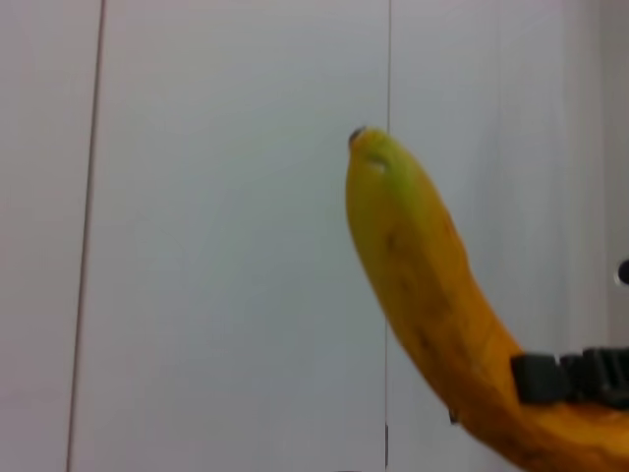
Estimate depth: pixel (x=498, y=148). Roughly is fine. Spell it out.
Ninety-nine centimetres
Let me know the depth of pixel (x=221, y=418). Roughly is fine. Spell it out.
Forty-seven centimetres
Give an estimate of the distance between pixel (x=221, y=418) and pixel (x=358, y=408). Roughly is fine. Spell it out.
Twenty centimetres
Quick check: how far is pixel (x=544, y=54) from pixel (x=498, y=148)? Roughly is fine. Spell it out.
Thirty-seven centimetres
